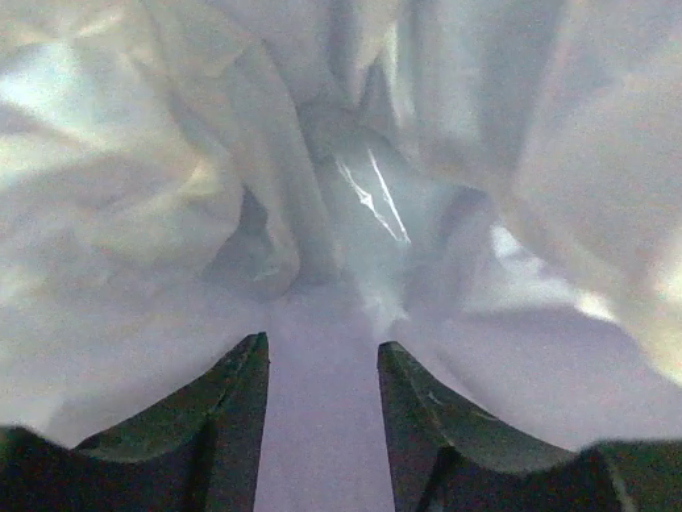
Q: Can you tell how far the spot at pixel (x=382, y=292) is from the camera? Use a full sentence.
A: The range from the camera to the spot at pixel (x=382, y=292) is 19.0 cm.
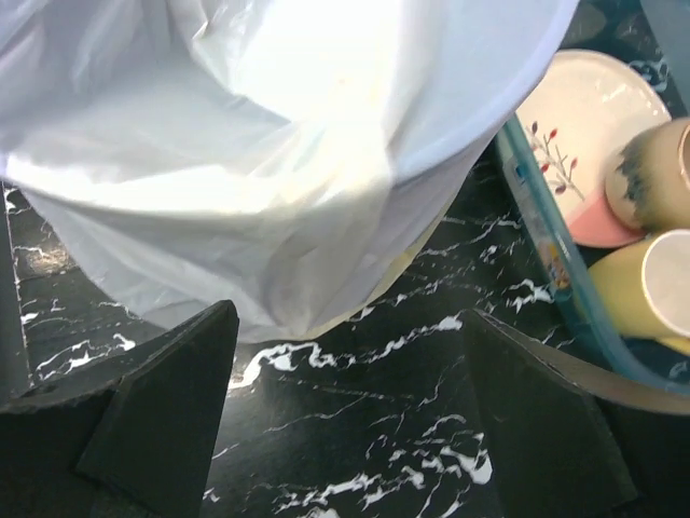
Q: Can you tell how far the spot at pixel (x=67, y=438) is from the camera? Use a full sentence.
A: The range from the camera to the spot at pixel (x=67, y=438) is 6.1 cm.
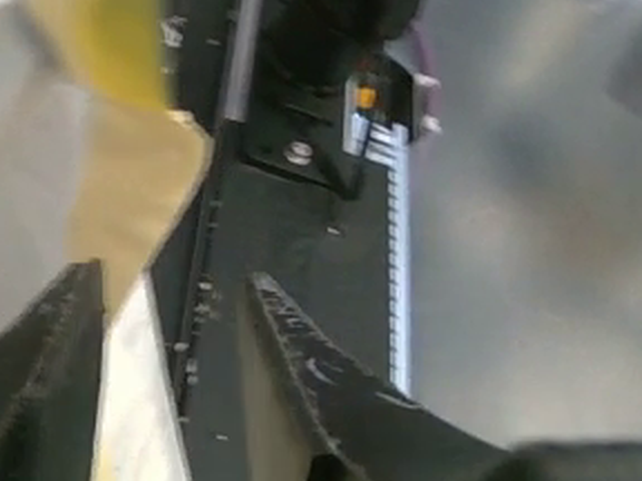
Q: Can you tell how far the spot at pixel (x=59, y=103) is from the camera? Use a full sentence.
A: The range from the camera to the spot at pixel (x=59, y=103) is 15.5 cm.
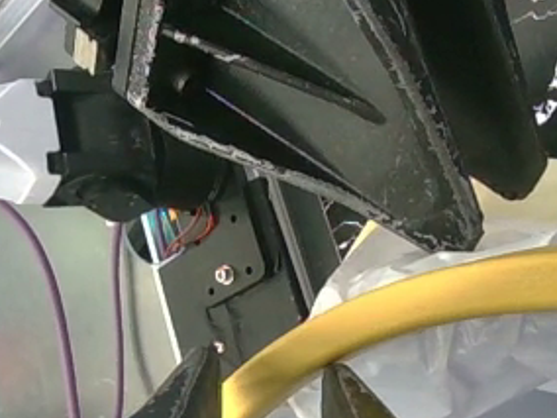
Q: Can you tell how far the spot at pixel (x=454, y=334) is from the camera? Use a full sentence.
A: The range from the camera to the spot at pixel (x=454, y=334) is 15.2 cm.
